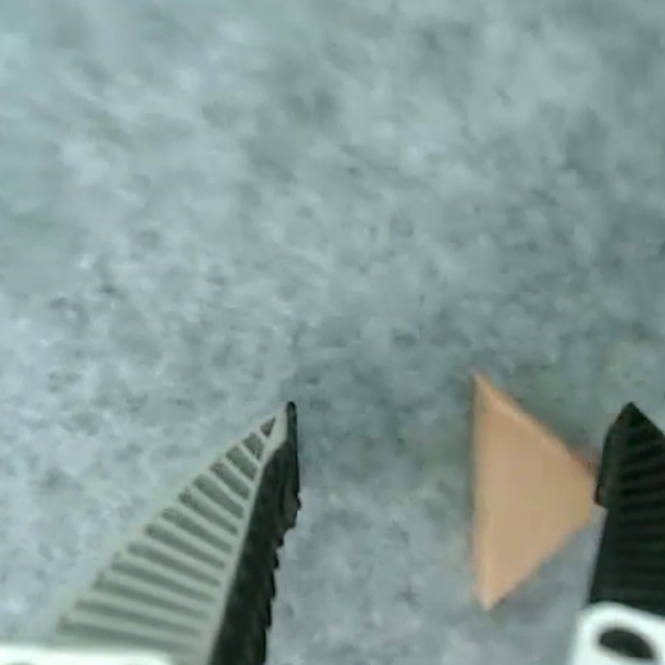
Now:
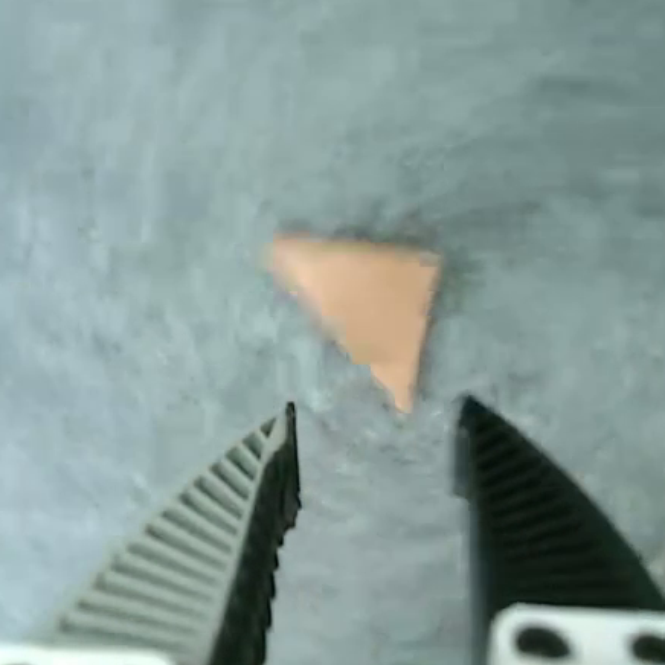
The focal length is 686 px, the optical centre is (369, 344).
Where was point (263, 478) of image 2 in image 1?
on the gripper
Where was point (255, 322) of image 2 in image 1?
hidden
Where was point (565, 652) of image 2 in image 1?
on the gripper
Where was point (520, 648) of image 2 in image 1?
on the gripper
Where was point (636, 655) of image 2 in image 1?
on the gripper
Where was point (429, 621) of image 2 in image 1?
out of view
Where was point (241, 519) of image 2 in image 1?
on the gripper
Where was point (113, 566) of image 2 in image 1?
on the gripper
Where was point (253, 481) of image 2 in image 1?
on the gripper
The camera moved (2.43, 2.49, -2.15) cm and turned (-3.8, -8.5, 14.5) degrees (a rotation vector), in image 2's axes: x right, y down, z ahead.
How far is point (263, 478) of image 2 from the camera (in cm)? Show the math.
Match in image 1: it moves with the camera, so can't triangulate
Depth by eye ≈ 10.5 cm
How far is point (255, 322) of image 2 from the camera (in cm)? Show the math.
Match in image 1: hidden, so can't triangulate
Depth by eye ≈ 15.1 cm
